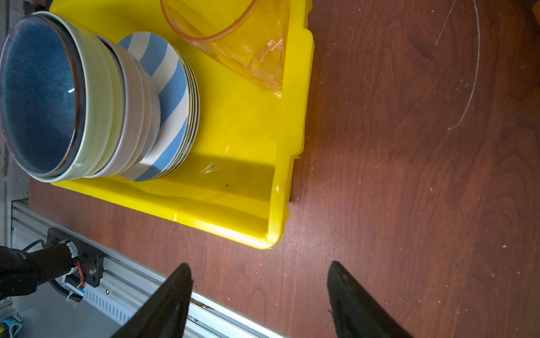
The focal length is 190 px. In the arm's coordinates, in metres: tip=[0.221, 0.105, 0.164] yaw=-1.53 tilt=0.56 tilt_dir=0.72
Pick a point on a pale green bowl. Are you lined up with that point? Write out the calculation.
Pale green bowl: pixel (99, 102)
Spot straight below the gripper: (287, 225)
Gap right in the picture ≈ -0.164 m
Gap up in the picture ≈ 0.101 m
Picture right, in the arm's axes = (cos(yaw), sin(yaw)) = (cos(-1.53), sin(-1.53)) = (0.041, -0.999)
Picture up, in the arm's axes = (-sin(yaw), cos(yaw)) = (0.999, 0.041)
Move = gap right * picture right + gap up * picture up = -0.164 * (0.041, -0.999) + 0.101 * (0.999, 0.041) = (0.094, 0.168) m
Goal = tip + move = (0.221, 0.105) + (0.094, 0.168) = (0.315, 0.273) m
Length of the move = sqrt(0.094^2 + 0.168^2) = 0.193 m
Lined up (within 0.02 m)? 0.193 >= 0.02, so no
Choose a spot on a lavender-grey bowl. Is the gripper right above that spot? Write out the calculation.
Lavender-grey bowl: pixel (137, 117)
Spot straight below the gripper: (287, 225)
Gap right in the picture ≈ -0.165 m
Gap up in the picture ≈ 0.095 m
Picture right, in the arm's axes = (cos(yaw), sin(yaw)) = (cos(-1.53), sin(-1.53)) = (0.041, -0.999)
Picture up, in the arm's axes = (-sin(yaw), cos(yaw)) = (0.999, 0.041)
Move = gap right * picture right + gap up * picture up = -0.165 * (0.041, -0.999) + 0.095 * (0.999, 0.041) = (0.088, 0.169) m
Goal = tip + move = (0.221, 0.105) + (0.088, 0.169) = (0.309, 0.274) m
Length of the move = sqrt(0.088^2 + 0.169^2) = 0.191 m
Lined up (within 0.02 m)? 0.191 >= 0.02, so no
